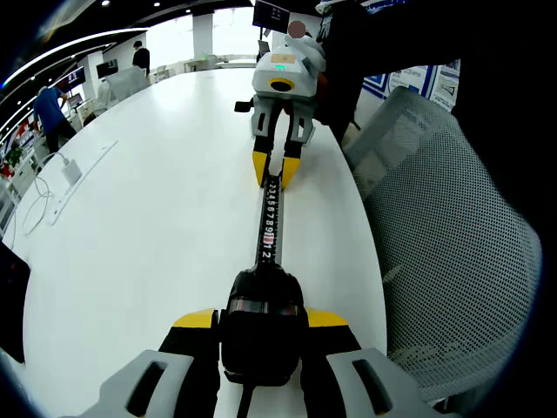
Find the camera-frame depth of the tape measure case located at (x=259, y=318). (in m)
approx. 0.078 m
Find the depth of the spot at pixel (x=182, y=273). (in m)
approx. 0.176 m
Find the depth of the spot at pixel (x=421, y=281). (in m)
approx. 0.150 m
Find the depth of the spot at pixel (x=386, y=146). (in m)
approx. 0.274 m
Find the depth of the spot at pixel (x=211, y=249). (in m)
approx. 0.197 m
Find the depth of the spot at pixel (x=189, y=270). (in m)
approx. 0.180 m
